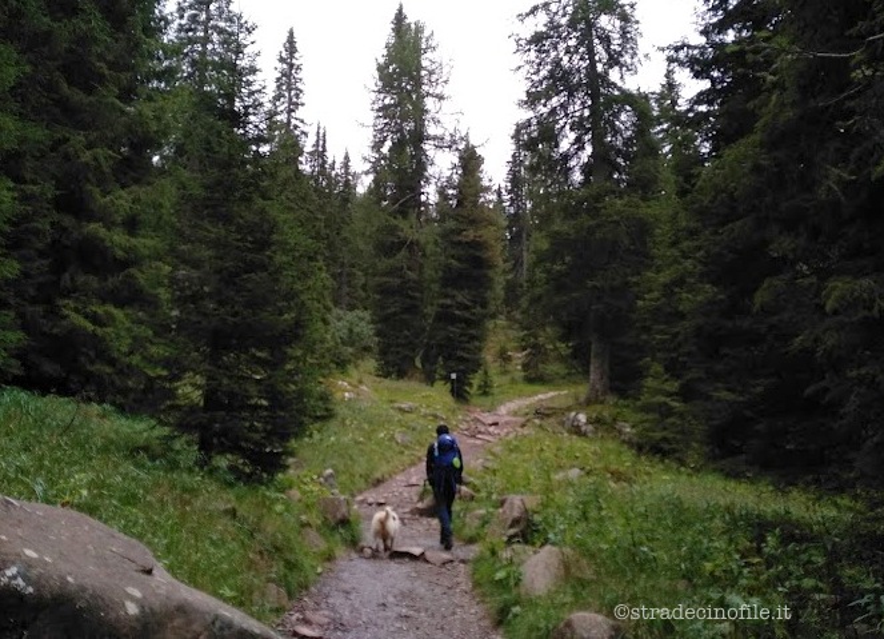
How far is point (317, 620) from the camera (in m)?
7.660
